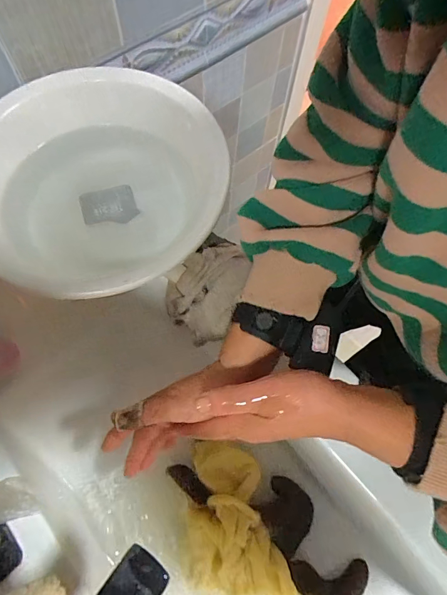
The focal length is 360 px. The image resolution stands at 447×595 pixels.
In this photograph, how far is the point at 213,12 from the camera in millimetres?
562

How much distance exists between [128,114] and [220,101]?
0.356 meters

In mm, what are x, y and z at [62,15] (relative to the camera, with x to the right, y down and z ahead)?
(-184, -320, 402)

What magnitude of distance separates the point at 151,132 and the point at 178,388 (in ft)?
1.067

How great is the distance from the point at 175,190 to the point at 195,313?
15.7cm

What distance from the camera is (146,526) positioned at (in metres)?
0.430

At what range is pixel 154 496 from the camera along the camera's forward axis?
44.7 cm

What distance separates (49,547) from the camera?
348 millimetres

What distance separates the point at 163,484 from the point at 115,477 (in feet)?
0.197

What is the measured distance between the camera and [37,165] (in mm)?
425

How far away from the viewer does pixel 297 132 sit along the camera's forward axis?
313 millimetres

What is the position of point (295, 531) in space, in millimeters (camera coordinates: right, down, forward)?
(84, 279, 440)

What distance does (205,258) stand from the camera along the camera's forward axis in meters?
0.429

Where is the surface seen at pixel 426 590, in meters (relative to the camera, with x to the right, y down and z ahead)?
(0.209, 0.305, 0.392)

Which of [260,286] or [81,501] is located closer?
[260,286]

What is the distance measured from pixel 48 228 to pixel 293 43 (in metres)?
0.672

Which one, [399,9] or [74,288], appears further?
[74,288]

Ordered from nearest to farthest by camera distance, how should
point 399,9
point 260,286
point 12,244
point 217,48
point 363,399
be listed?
point 399,9, point 363,399, point 260,286, point 12,244, point 217,48

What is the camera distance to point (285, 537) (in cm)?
43.5

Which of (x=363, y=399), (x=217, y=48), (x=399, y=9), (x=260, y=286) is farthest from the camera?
(x=217, y=48)

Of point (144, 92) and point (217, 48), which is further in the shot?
point (217, 48)

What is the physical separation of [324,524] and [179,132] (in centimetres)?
50.7

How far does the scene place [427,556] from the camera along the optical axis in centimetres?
38.0
